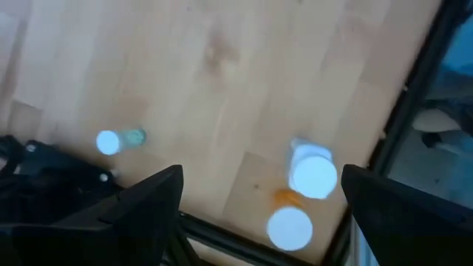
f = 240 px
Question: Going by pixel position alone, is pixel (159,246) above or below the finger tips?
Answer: below

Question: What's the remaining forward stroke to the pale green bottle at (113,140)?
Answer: 14.2 centimetres

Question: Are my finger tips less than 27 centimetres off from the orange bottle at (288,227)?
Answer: yes

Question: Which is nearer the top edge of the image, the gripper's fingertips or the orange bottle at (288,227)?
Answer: the gripper's fingertips

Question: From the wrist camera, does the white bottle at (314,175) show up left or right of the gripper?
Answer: right

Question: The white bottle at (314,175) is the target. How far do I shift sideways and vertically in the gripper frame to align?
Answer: right: 5.8 centimetres, then down: 5.2 centimetres

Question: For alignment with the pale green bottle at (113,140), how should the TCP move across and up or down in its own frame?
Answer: left: 14.5 centimetres, then down: 3.7 centimetres

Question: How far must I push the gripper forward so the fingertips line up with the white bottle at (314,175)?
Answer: 9.3 centimetres

